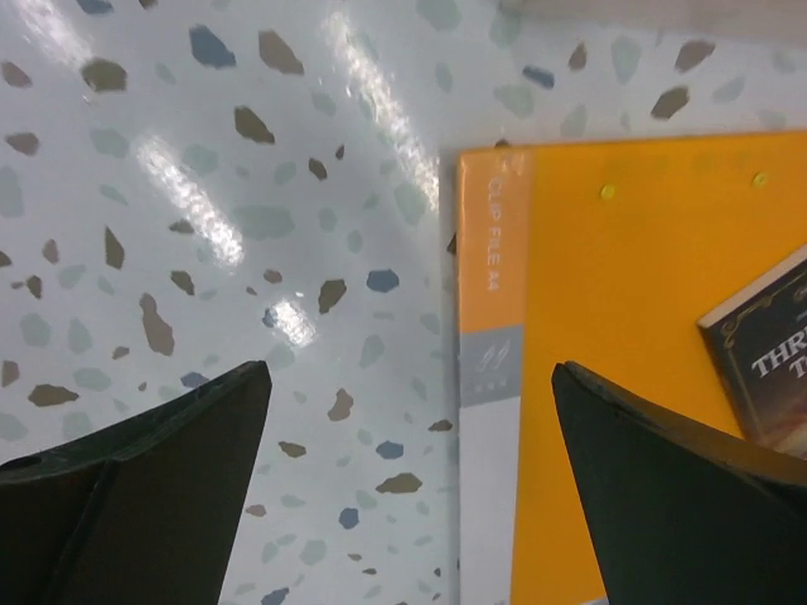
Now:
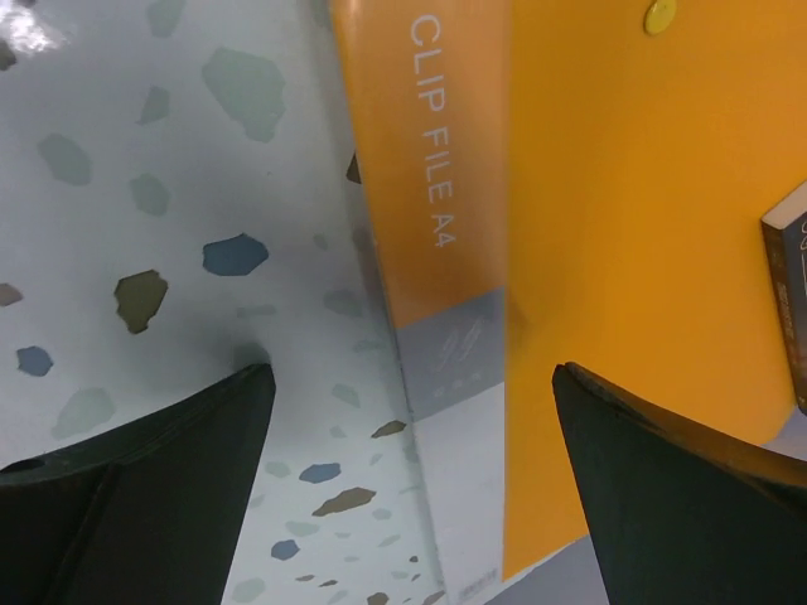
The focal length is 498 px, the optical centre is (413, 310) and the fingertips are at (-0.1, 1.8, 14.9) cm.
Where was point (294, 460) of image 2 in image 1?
[376, 432]
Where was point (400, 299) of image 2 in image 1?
[464, 316]
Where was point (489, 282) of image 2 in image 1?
[515, 319]
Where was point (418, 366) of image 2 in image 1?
[468, 364]
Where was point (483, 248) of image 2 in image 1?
[513, 299]
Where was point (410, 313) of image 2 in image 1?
[469, 326]
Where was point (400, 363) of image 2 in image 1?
[457, 364]
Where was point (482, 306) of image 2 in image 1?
[509, 334]
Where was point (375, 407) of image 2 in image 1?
[435, 403]
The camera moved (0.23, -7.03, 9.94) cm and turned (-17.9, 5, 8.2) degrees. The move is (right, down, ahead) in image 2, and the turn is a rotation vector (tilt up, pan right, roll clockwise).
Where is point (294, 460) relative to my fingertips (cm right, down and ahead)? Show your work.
In image 1: (376, 432)
Lens distortion: small
With the camera's turn undone = (376, 432) rotated by (17.9, -5, -8.2) degrees = (340, 282)
Disparity in y = 282 - 460 = -178 px
Pixels from centre = 282 - 310 = -28 px
Depth = (focal length * move down - pixels from centre * move ahead) / disparity = (498 * (-7.03) - (-28) * 9.94) / (-178) = (-3500.94 - (-278.32)) / (-178) = -3222.62 / (-178) = 18.1 cm
Right of the camera = (x - centre x) * depth / focal length = (294 - 413) * 18.1 / 498 = -4.3 cm
Down from the camera = (y - centre y) * depth / focal length = (460 - 310) * 18.1 / 498 = 5.5 cm
From the fingertips = (right, down, depth) - fingertips = (-4.3, 5.5, 18.1) - (-0.1, 1.8, 14.9) = (-4.2, 3.7, 3.2) cm
If I closed now, would that point be between the fingertips? no
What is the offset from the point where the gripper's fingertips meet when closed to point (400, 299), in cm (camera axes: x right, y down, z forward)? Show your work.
In image 1: (464, 316)
Lens distortion: small
With the camera's turn undone = (464, 316) rotated by (17.9, -5, -8.2) degrees = (410, 152)
Disparity in y = 152 - 299 = -147 px
Pixels from centre = 152 - 310 = -158 px
Depth = (focal length * move down - pixels from centre * move ahead) / disparity = (498 * (-7.03) - (-158) * 9.94) / (-147) = (-3500.94 - (-1570.52)) / (-147) = -1930.42 / (-147) = 13.1 cm
Right of the camera = (x - centre x) * depth / focal length = (400 - 413) * 13.1 / 498 = -0.3 cm
Down from the camera = (y - centre y) * depth / focal length = (299 - 310) * 13.1 / 498 = -0.3 cm
From the fingertips = (right, down, depth) - fingertips = (-0.3, -0.3, 13.1) - (-0.1, 1.8, 14.9) = (-0.2, -2.1, -1.8) cm
If I closed now, would that point be between the fingertips? no
